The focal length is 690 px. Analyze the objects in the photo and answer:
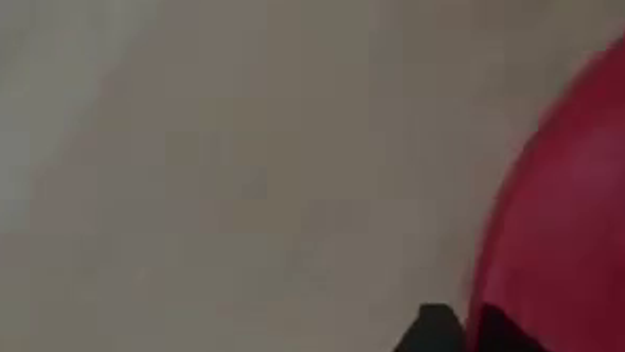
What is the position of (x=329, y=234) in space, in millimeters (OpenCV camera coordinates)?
(4, 13, 158)

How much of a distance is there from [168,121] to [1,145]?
0.045 meters

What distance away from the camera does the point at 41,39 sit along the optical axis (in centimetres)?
17.9

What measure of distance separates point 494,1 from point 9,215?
0.128m

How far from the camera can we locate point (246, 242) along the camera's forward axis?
164mm

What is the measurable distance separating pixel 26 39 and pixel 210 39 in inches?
1.88

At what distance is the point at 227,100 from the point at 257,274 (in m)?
0.041

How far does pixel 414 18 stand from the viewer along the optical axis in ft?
0.503

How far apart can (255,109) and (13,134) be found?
6.3 cm

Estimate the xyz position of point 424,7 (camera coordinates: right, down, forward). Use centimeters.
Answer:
(2.5, -3.7, 15.3)

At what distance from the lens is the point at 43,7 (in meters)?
0.179

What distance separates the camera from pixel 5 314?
0.181 meters

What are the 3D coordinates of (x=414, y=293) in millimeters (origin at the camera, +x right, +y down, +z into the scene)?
(23, 27, 152)

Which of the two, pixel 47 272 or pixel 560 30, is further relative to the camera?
pixel 47 272

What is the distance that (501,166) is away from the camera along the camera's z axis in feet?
0.485

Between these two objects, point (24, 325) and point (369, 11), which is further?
point (24, 325)

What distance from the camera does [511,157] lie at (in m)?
0.147

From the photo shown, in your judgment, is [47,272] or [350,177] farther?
[47,272]

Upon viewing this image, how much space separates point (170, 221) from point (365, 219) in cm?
4.7

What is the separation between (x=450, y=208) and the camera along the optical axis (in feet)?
0.493

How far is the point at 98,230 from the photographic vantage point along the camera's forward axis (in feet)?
0.571
